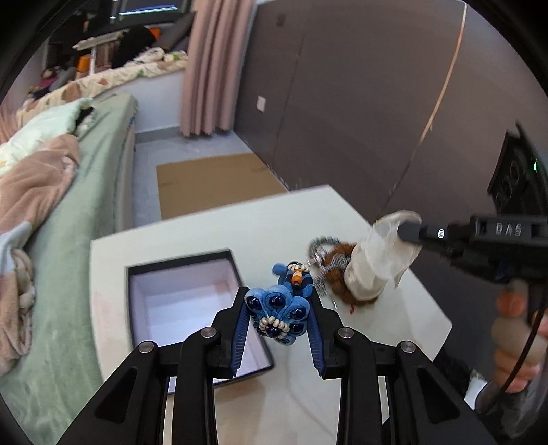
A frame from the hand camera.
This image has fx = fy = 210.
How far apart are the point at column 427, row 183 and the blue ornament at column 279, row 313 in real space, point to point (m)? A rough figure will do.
0.64 m
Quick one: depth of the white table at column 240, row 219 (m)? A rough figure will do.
0.31 m
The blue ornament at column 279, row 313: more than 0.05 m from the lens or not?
Yes
